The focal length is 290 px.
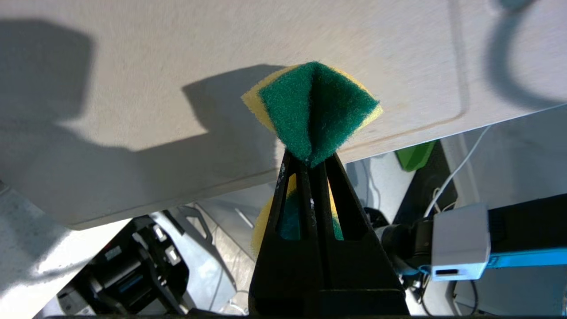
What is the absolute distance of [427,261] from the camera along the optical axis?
42.8 centimetres

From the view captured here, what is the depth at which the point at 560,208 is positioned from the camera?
320 mm

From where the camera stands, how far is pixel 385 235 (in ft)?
1.661

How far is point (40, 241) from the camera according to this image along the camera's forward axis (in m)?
0.285

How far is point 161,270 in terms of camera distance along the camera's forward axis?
1.052m

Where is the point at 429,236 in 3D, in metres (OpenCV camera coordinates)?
(0.221, 0.114, 0.434)

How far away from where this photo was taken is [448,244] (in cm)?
39.7

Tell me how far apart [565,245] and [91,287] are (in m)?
1.046

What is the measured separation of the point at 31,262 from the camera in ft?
0.920

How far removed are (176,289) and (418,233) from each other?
3.021ft

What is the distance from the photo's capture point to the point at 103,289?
0.840m

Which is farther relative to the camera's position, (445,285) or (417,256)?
(445,285)

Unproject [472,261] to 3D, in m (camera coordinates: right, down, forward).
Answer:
(0.245, 0.129, 0.369)

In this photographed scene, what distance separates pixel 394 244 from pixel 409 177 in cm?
33.7

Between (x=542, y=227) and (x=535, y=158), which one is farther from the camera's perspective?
(x=535, y=158)

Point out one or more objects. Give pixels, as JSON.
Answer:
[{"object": "board", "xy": [222, 67]}, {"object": "sponge", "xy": [312, 111]}]

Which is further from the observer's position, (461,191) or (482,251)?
(461,191)

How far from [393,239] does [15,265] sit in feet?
1.627
